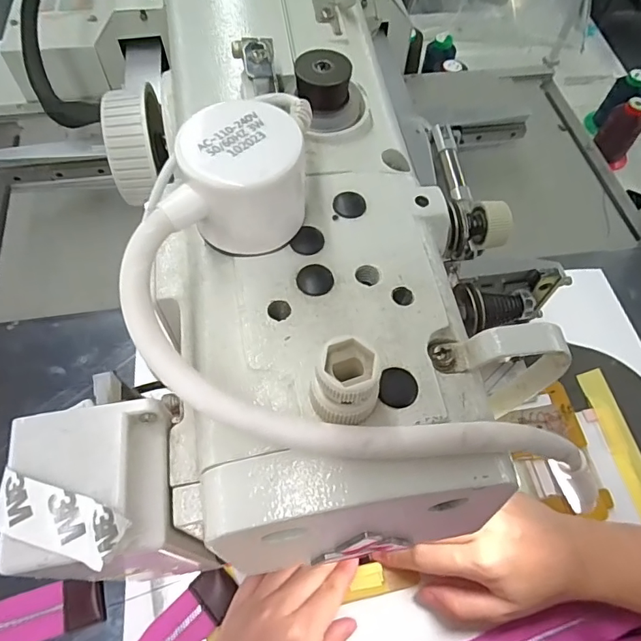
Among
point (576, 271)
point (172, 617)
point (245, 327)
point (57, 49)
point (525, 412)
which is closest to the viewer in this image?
point (245, 327)

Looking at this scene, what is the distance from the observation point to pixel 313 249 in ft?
0.547

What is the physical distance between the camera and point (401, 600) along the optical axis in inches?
13.34

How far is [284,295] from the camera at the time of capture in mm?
157

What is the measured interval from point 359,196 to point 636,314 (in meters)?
0.412

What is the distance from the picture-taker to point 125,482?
13.9cm

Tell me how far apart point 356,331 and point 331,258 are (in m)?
0.029

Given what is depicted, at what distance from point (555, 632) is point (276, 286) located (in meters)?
0.336

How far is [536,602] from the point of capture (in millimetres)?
316

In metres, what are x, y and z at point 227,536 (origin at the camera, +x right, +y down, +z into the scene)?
(-0.026, 0.060, 0.132)

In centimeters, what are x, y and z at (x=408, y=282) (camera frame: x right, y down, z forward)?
(3.0, -1.3, 16.1)

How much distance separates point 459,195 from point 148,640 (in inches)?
15.91

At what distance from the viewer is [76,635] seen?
0.326 meters

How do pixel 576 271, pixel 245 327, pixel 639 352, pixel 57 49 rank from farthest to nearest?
pixel 57 49 > pixel 576 271 > pixel 639 352 > pixel 245 327

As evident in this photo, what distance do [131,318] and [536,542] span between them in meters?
0.314

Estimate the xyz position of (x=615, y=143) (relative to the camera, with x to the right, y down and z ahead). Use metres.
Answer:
(0.437, -0.262, 0.707)

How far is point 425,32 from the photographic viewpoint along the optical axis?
83.4 centimetres

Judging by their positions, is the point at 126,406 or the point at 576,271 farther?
the point at 576,271

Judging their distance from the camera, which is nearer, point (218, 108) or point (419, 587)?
point (218, 108)

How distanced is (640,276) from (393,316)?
0.456 metres

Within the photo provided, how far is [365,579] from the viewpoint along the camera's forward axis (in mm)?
340

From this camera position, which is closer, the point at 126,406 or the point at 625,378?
the point at 126,406

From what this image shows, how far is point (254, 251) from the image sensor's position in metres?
0.165
